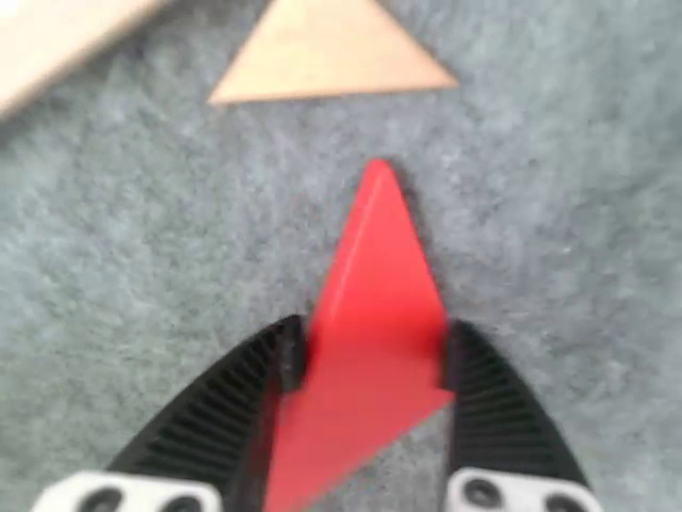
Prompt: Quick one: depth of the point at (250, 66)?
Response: about 9.2 cm

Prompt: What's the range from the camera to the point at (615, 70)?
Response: about 10.2 cm

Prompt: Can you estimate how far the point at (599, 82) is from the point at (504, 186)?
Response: about 2.9 cm

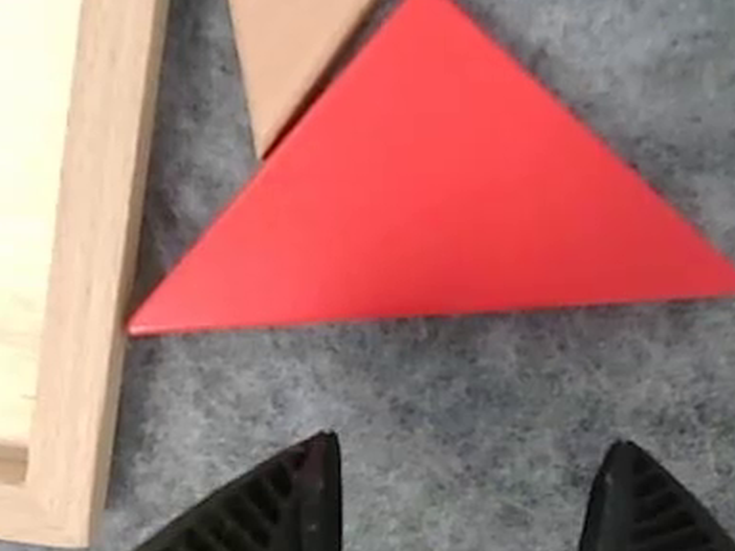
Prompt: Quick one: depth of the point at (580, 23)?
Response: about 13.6 cm

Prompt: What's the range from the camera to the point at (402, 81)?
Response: about 13.0 cm

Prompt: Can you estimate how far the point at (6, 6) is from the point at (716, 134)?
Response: about 11.1 cm

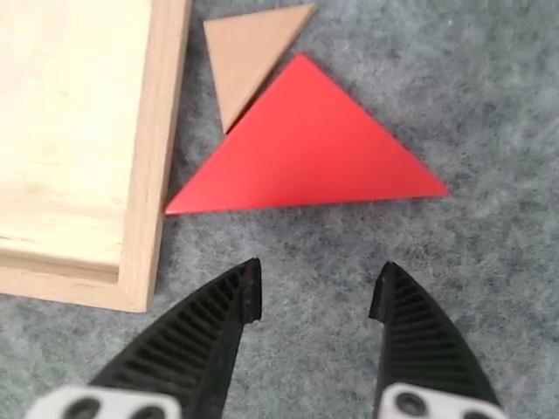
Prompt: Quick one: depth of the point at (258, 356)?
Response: about 15.2 cm

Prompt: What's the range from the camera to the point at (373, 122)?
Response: about 13.0 cm

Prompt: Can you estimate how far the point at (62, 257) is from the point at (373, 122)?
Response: about 11.5 cm

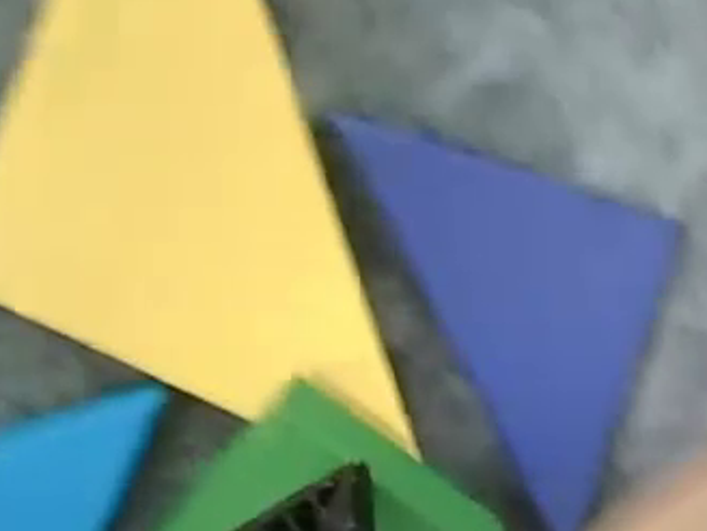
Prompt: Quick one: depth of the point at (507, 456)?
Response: about 14.2 cm

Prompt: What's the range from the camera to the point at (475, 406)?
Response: about 14.3 cm

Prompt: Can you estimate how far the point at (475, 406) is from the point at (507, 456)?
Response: about 0.9 cm

